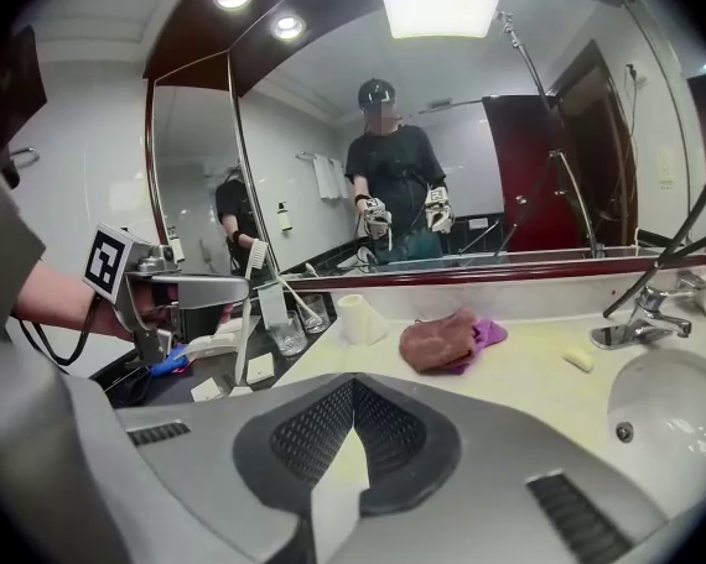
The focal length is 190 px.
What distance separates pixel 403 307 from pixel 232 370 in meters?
0.478

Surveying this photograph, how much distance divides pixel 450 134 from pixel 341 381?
2.546 meters

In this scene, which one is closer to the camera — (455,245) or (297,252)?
(297,252)

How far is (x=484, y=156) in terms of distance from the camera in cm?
157.3

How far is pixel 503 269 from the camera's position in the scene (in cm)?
33.4

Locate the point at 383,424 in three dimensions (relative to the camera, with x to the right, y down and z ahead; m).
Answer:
(0.013, 0.064, 0.072)

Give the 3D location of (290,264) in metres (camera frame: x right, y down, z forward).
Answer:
(-0.383, -0.109, 1.107)

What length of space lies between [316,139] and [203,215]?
130.7cm

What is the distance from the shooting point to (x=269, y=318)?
594 millimetres

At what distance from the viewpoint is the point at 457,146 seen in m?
1.655

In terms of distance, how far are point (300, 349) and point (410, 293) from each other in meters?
0.309

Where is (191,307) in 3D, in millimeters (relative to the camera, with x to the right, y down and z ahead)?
(-163, 27, 154)

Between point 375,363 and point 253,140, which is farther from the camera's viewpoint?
point 253,140

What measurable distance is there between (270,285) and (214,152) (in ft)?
6.115

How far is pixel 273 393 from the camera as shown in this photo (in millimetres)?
72

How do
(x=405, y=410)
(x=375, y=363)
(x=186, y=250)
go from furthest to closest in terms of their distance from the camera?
(x=186, y=250), (x=375, y=363), (x=405, y=410)

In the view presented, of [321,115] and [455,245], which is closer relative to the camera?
[321,115]

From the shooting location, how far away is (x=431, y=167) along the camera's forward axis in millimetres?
822

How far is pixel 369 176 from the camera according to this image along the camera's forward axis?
0.957m

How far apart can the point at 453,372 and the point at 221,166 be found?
7.793 ft

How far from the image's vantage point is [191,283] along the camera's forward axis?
15.2 cm

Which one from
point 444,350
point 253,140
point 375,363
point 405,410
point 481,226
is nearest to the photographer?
point 405,410

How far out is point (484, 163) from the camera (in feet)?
5.295
